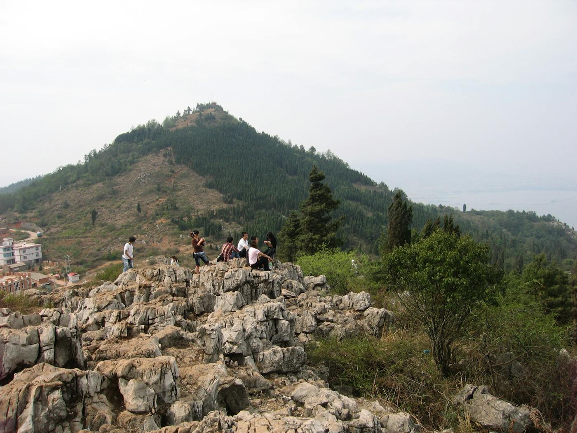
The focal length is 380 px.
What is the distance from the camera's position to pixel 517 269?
5234 centimetres

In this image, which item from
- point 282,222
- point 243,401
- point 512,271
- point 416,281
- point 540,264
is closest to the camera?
point 243,401

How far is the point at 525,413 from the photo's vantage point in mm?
9109

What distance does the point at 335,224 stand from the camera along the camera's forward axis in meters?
33.0

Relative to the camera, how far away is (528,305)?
49.1ft

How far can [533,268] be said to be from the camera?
28.1 meters

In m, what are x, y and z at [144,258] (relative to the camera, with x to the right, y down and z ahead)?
(-22.79, 6.66, 59.84)

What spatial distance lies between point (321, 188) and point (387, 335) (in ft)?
67.3

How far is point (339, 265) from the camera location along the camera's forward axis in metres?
22.6

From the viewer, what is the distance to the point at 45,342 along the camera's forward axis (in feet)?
23.9

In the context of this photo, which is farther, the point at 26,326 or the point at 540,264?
the point at 540,264

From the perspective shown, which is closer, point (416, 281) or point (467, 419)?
point (467, 419)

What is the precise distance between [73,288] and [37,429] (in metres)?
11.5

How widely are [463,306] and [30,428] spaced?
35.1 feet

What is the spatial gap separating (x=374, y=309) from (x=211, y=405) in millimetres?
8101

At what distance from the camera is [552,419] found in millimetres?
9391

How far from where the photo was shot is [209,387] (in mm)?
7445

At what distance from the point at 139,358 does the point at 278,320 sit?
414 centimetres

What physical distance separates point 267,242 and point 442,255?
6525 millimetres

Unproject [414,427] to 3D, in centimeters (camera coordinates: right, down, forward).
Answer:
(270, 452, 814)

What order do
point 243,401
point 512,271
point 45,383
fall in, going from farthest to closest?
1. point 512,271
2. point 243,401
3. point 45,383

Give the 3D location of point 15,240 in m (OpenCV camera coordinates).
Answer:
(-57.45, 4.99, 79.94)

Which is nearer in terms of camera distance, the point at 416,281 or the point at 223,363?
the point at 223,363
